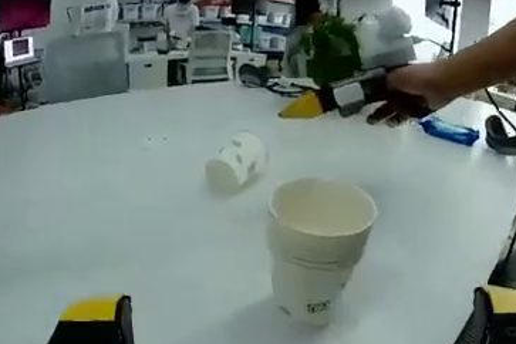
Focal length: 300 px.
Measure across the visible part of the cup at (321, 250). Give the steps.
True size ~ 6.1 cm
Edge pixels: (267, 231), (356, 263)
Size in the image = sqrt((356 - 267)**2 + (263 - 231)**2) = 95 px
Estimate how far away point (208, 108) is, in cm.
83.7
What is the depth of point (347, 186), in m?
0.224
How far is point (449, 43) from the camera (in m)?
2.060
